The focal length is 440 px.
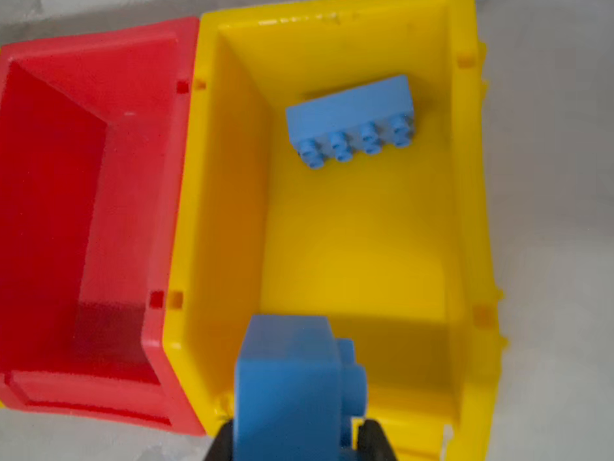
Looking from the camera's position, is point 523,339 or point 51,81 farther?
point 51,81

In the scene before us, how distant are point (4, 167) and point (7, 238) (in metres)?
0.035

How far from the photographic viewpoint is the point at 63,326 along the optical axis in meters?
0.263

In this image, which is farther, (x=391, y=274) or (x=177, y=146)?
(x=391, y=274)

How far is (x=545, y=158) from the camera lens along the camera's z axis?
224mm

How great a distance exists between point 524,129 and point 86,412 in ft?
0.860

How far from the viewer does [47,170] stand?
0.249m

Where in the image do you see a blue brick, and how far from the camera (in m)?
[289, 382], 0.080 m

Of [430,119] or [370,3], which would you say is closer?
[370,3]

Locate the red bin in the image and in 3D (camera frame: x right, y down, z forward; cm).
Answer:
(91, 39), at (-10.8, -9.0, 21.4)

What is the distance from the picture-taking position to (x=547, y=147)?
0.225 m

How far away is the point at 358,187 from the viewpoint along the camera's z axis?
0.240 meters

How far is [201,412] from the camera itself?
0.194 meters

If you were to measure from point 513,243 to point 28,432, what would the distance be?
298 mm

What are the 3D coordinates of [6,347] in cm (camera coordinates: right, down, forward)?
(-15.5, 5.6, 22.8)

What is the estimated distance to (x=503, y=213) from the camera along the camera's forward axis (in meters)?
0.225

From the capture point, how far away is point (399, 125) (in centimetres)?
21.4

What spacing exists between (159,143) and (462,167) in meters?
0.199

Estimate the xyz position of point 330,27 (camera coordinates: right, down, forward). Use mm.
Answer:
(10, -82, 186)
